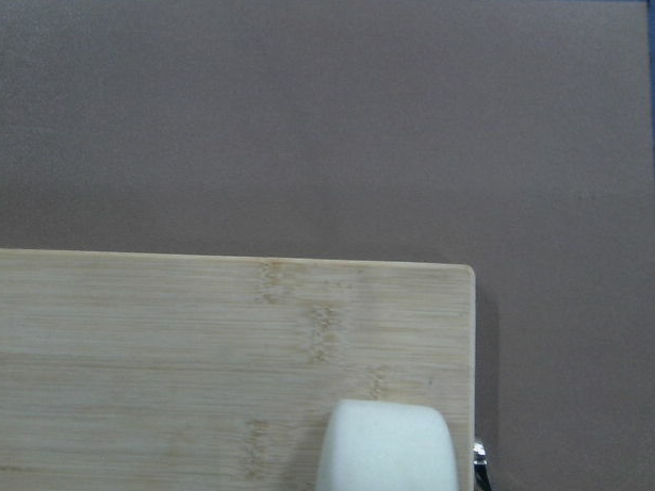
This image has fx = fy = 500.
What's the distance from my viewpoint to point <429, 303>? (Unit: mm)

166 mm

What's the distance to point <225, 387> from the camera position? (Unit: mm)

164 mm

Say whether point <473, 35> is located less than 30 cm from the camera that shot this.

yep

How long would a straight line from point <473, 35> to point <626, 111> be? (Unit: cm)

6.6 cm

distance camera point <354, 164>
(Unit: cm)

18.9 cm

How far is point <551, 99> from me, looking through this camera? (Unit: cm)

19.0 cm

